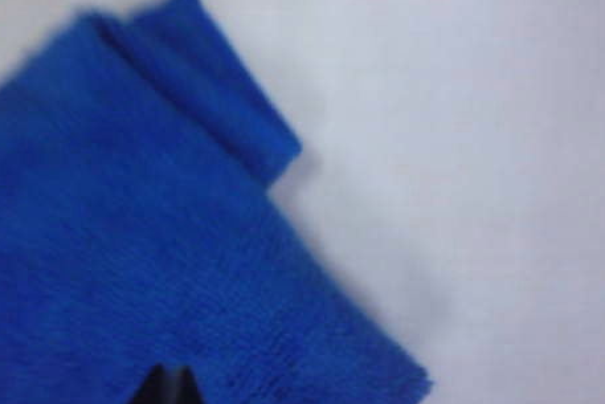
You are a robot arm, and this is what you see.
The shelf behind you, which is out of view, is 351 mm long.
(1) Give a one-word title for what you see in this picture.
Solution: Fabric
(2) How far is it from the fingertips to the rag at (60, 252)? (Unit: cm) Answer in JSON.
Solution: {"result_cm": 6.5}
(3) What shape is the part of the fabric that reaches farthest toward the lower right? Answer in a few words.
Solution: A pointed corner
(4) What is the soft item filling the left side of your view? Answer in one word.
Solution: Cloth
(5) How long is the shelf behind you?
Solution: The shelf behind me is 351 mm long.
